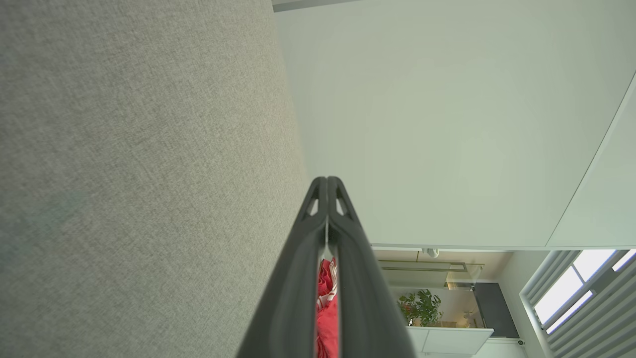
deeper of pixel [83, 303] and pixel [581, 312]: Pixel [581, 312].
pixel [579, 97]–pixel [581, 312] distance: 2.747 m.
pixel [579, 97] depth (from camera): 0.607 m.
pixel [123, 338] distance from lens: 0.130 m.
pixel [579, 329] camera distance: 2.096 m.
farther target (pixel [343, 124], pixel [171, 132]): Pixel [343, 124].
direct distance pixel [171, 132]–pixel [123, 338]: 0.123 m.
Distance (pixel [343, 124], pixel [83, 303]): 0.711 m.
